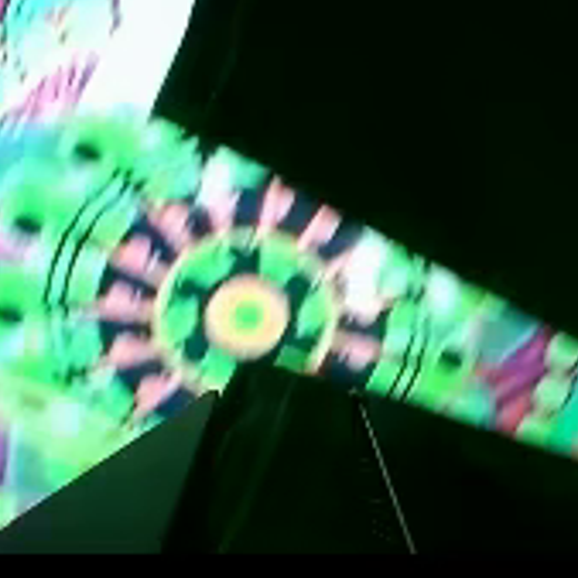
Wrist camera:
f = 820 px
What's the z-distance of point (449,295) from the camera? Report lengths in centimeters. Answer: 33.9 cm
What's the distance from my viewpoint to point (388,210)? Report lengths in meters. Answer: 0.328 m
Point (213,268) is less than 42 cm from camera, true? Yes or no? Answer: yes
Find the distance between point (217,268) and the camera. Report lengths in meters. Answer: 0.322 m
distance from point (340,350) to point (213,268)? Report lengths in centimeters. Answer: 6.2 cm
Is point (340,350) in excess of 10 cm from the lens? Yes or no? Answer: yes
